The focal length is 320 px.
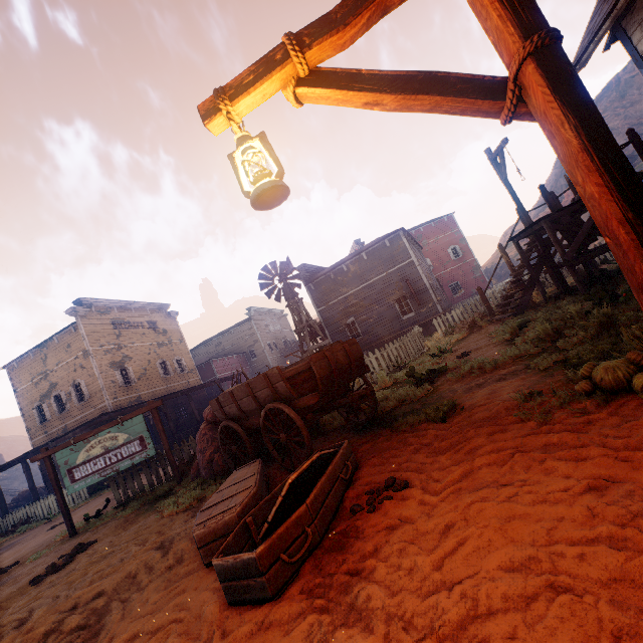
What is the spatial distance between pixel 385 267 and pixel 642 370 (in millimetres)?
19638

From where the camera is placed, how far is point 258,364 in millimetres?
45594

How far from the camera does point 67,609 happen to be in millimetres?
3496

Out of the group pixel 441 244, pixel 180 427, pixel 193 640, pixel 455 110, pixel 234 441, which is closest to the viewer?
pixel 455 110

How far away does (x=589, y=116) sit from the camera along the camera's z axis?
1360 millimetres

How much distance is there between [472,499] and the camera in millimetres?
2377

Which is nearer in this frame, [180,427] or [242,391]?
[242,391]

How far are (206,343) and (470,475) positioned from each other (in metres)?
48.7

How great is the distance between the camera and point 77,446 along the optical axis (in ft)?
27.7

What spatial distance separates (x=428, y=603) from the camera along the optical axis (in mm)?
1704

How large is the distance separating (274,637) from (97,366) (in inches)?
1011

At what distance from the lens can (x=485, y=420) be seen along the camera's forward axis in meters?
3.76

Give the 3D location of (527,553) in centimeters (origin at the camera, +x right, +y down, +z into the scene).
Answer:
(111, 125, 173)

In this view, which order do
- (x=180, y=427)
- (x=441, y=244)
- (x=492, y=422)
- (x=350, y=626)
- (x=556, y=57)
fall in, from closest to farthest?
(x=556, y=57)
(x=350, y=626)
(x=492, y=422)
(x=180, y=427)
(x=441, y=244)

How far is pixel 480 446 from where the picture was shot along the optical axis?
10.4ft

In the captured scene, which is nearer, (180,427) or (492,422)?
(492,422)

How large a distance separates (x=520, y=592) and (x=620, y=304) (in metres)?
6.17

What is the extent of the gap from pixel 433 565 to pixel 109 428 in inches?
364

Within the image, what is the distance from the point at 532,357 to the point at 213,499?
531cm

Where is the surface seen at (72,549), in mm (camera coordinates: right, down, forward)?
(-4761, 4357, 6156)

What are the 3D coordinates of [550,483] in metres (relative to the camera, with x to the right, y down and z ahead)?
(1.55, 1.10, 2.18)

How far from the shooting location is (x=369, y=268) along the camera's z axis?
73.7 ft

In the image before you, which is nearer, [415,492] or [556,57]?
[556,57]
